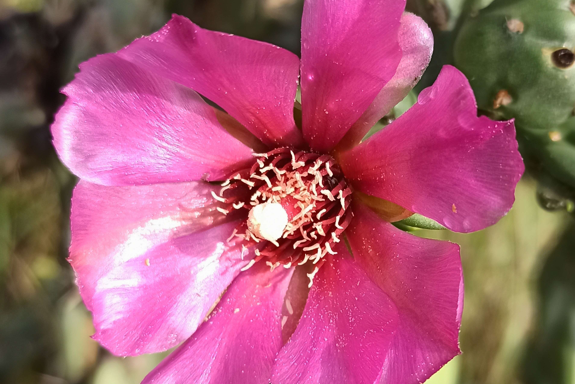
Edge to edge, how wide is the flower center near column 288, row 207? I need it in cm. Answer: It's about 2.2 cm across.
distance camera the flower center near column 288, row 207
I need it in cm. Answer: About 18.2 cm.
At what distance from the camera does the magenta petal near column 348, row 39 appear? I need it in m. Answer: It's roughly 0.164 m from the lens.
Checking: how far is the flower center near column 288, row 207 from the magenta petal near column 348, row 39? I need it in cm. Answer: Just about 3.1 cm.
